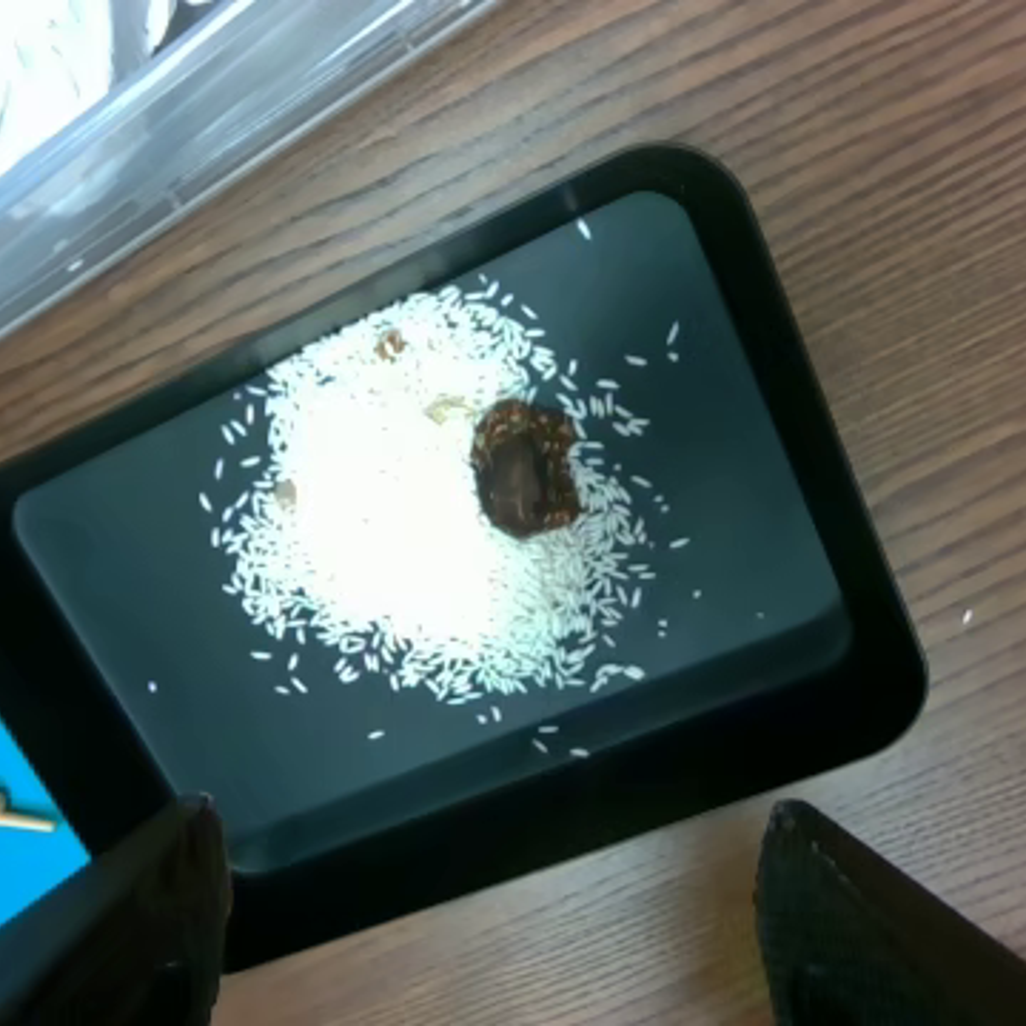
The width of the black tray is 20 cm.
